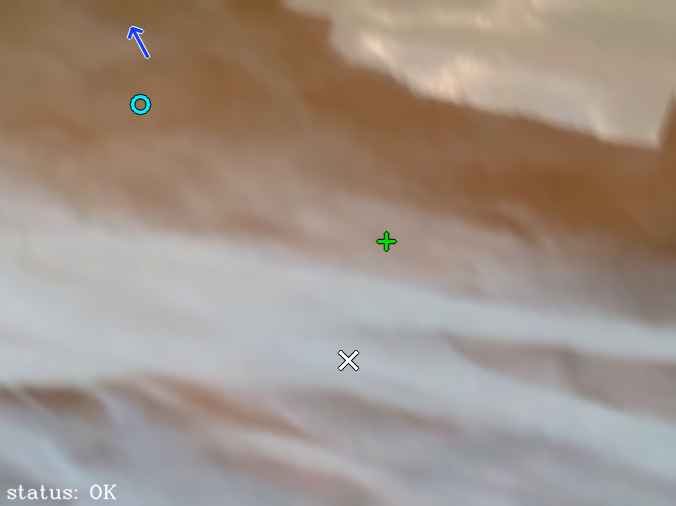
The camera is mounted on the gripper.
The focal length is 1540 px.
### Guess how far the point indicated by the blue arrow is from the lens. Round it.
Approx. 0.22 meters

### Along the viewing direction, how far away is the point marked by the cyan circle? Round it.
Approx. 0.23 meters

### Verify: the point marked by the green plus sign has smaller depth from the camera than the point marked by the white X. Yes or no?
Yes

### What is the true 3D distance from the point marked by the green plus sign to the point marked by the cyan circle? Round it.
Approx. 0.04 meters

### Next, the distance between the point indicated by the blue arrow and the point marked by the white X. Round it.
Approx. 0.09 meters

